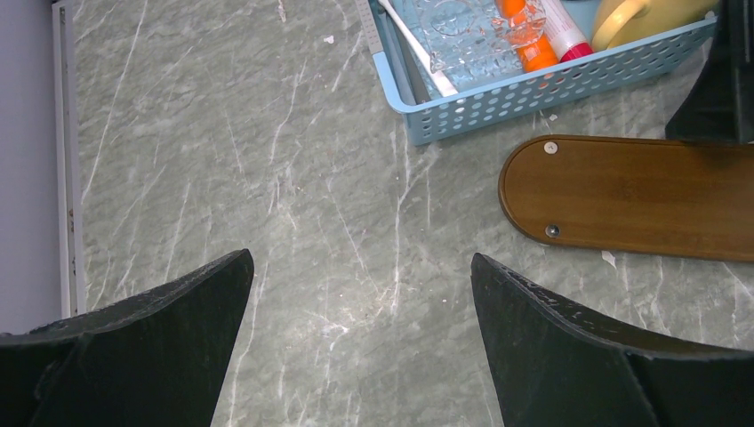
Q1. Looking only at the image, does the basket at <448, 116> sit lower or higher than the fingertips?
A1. higher

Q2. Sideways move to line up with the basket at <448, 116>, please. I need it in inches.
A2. 2.6 in to the right

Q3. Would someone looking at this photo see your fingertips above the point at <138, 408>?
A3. yes

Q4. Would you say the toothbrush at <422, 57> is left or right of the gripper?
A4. right

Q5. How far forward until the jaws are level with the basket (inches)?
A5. approximately 7.7 in

